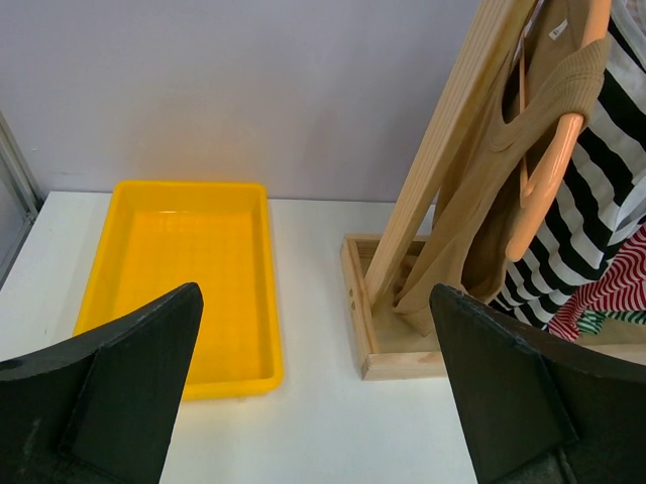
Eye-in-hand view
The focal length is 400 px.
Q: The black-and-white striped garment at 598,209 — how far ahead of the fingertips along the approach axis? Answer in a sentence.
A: Along where the gripper points, the separation between its tips and the black-and-white striped garment at 598,209 is 0.177 meters.
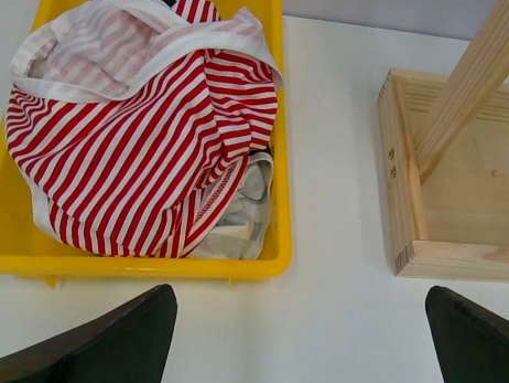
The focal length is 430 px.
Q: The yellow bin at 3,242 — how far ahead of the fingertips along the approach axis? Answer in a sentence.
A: Along where the gripper points, the separation between its tips and the yellow bin at 3,242 is 0.141 meters.
